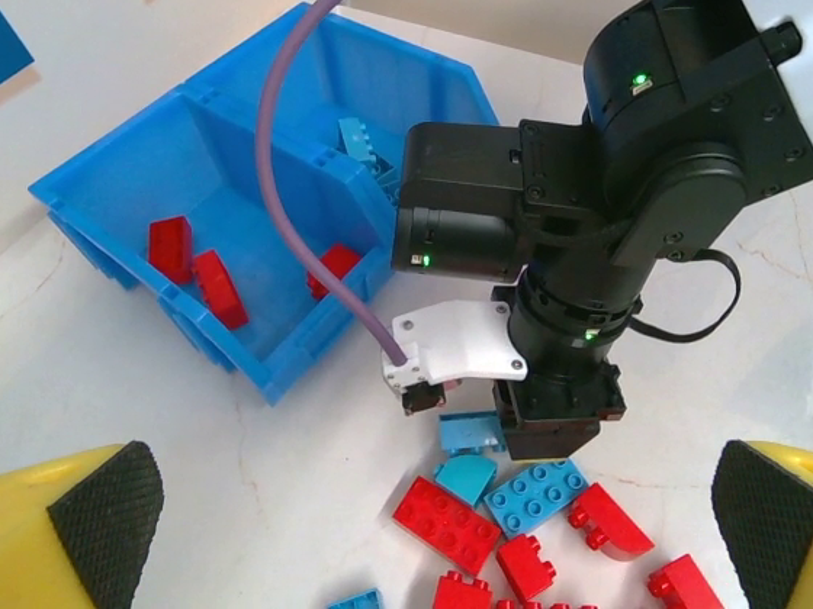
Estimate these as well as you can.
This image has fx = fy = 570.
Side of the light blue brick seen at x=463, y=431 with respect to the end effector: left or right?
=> My answer: right.
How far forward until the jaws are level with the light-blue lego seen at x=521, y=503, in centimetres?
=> Looks like 19.3 cm.
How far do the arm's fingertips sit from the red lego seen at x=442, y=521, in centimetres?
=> My estimate: 30.0 cm.
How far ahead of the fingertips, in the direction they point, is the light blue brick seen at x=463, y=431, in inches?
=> Approximately 8.9 in.
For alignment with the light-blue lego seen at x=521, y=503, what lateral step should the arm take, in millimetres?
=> 59 mm to the right, roughly.
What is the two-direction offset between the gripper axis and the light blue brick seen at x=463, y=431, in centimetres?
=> Shift 2.3 cm to the right and 19.8 cm down.
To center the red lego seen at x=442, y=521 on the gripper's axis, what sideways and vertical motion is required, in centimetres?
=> The in-plane displacement from the gripper axis to the red lego seen at x=442, y=521 amounts to 0.8 cm to the right and 23.5 cm down.
